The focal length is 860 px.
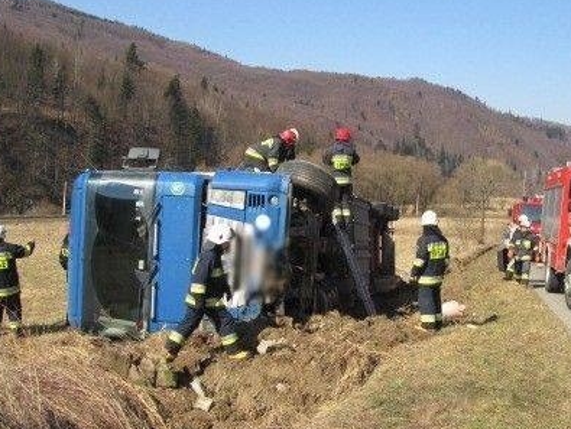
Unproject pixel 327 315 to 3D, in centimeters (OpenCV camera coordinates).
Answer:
(63, 151, 1285)

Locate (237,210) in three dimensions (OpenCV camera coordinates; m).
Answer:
(-0.17, -0.02, 3.12)

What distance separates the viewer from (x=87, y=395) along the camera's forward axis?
9952 millimetres

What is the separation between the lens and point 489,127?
218cm

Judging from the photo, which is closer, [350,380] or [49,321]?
[350,380]

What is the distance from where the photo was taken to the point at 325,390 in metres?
11.2

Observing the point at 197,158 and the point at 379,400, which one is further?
the point at 379,400

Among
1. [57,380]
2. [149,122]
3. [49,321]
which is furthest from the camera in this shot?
[49,321]

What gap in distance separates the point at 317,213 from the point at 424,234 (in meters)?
7.29

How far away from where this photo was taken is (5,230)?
14909 millimetres

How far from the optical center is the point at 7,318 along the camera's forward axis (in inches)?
608

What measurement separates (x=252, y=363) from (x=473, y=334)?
3.45 meters

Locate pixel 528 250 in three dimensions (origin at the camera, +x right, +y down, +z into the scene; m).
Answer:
(2.10, 0.31, 7.35)

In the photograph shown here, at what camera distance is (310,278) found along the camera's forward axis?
8.88 meters

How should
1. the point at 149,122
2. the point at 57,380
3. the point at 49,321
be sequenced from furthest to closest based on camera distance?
1. the point at 49,321
2. the point at 57,380
3. the point at 149,122

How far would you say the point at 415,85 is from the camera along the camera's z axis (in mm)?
20144

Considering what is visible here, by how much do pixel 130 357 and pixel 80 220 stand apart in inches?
77.4

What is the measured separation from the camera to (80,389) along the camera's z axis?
9.96 meters

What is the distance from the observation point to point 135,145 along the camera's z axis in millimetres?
3017

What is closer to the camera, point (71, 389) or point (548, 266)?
point (548, 266)

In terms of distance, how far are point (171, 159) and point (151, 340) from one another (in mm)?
8759

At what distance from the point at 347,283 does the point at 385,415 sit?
16.9 feet

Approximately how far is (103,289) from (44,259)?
93.8ft
